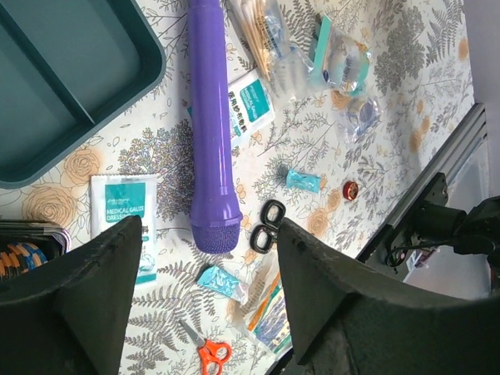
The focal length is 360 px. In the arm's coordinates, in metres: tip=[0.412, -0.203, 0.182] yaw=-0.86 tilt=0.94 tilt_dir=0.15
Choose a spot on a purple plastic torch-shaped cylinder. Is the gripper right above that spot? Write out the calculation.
Purple plastic torch-shaped cylinder: at (216, 216)
Where the gripper would land: (86, 182)
Gap right in the image ~ 0.098 m
Gap up in the image ~ -0.033 m
Image right, in the arm's axes = (cos(yaw), sin(yaw)) = (cos(-0.86), sin(-0.86)) = (0.652, -0.758)
Image up, in the arm's axes = (-sin(yaw), cos(yaw)) = (0.758, 0.652)
Move = gap right * image right + gap up * image up = 0.098 * (0.652, -0.758) + (-0.033) * (0.758, 0.652) = (0.039, -0.096) m
Goal = tip + move = (0.412, -0.203) + (0.039, -0.096) = (0.451, -0.299) m
Length of the move = sqrt(0.039**2 + (-0.096)**2) = 0.104 m
Lined up (within 0.02 m)? 0.104 >= 0.02, so no
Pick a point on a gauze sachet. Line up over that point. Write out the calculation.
Gauze sachet: at (123, 194)
Where the gripper would land: (86, 182)
Gap right in the image ~ 0.029 m
Gap up in the image ~ -0.012 m
Image right, in the arm's axes = (cos(yaw), sin(yaw)) = (cos(-0.86), sin(-0.86)) = (0.652, -0.758)
Image up, in the arm's axes = (-sin(yaw), cos(yaw)) = (0.758, 0.652)
Move = gap right * image right + gap up * image up = 0.029 * (0.652, -0.758) + (-0.012) * (0.758, 0.652) = (0.010, -0.030) m
Goal = tip + move = (0.412, -0.203) + (0.010, -0.030) = (0.422, -0.233) m
Length of the move = sqrt(0.010**2 + (-0.030)**2) = 0.032 m
Lined up to begin with (within 0.02 m)? 0.032 >= 0.02, so no
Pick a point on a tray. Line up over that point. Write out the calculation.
Tray: at (15, 56)
Where the gripper would land: (86, 182)
Gap right in the image ~ -0.046 m
Gap up in the image ~ 0.090 m
Image right, in the arm's axes = (cos(yaw), sin(yaw)) = (cos(-0.86), sin(-0.86)) = (0.652, -0.758)
Image up, in the arm's axes = (-sin(yaw), cos(yaw)) = (0.758, 0.652)
Move = gap right * image right + gap up * image up = -0.046 * (0.652, -0.758) + 0.090 * (0.758, 0.652) = (0.038, 0.094) m
Goal = tip + move = (0.412, -0.203) + (0.038, 0.094) = (0.450, -0.109) m
Length of the move = sqrt(0.038**2 + 0.094**2) = 0.101 m
Lined up to begin with (within 0.02 m)? 0.101 >= 0.02, so no
